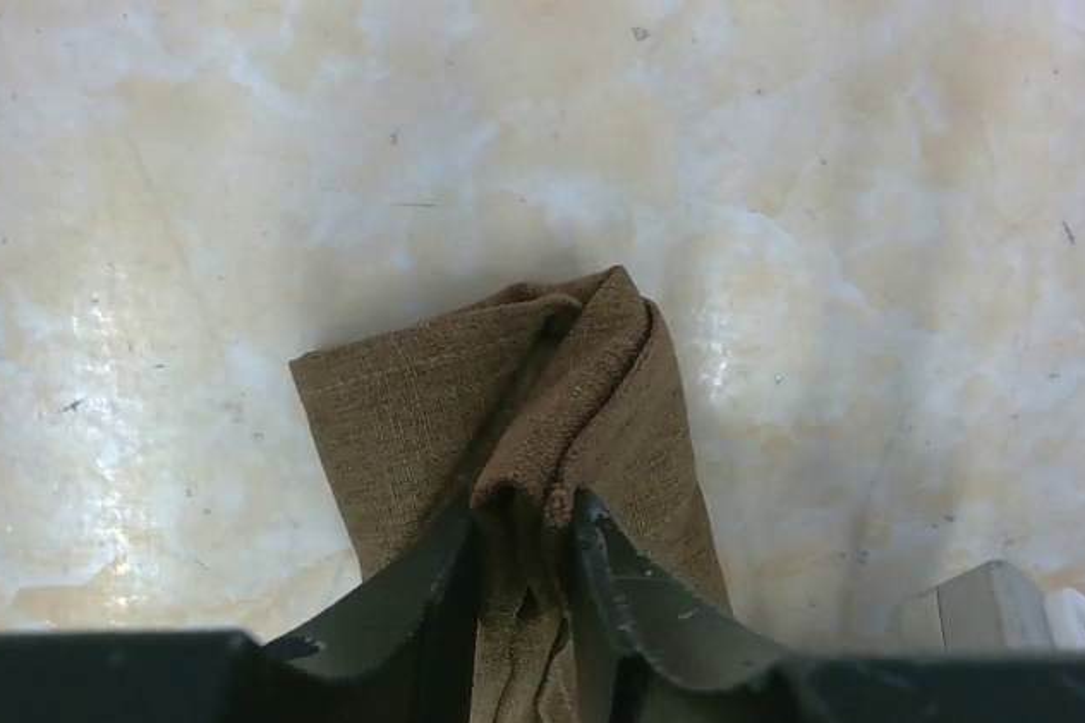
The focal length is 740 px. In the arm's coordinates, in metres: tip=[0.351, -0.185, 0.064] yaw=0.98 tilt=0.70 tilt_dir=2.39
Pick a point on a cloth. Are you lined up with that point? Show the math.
Cloth: pixel (515, 399)
Going straight down, the gripper lands at: (524, 506)
Error right in the image: about 0.001 m
Error up in the image: about 0.019 m
Image right, in the arm's axes = (cos(yaw), sin(yaw)) = (cos(0.98), sin(0.98)) = (0.557, 0.830)
Image up, in the arm's axes = (-sin(yaw), cos(yaw)) = (-0.830, 0.557)
Move = error right * image right + error up * image up = 0.001 * (0.557, 0.830) + 0.019 * (-0.830, 0.557) = (-0.015, 0.011) m
Goal = tip + move = (0.351, -0.185) + (-0.015, 0.011) = (0.336, -0.174) m
Distance to move = sqrt((-0.015)^2 + 0.011^2) = 0.019 m
Lined up (within 0.02 m)? 0.019 < 0.02, so yes
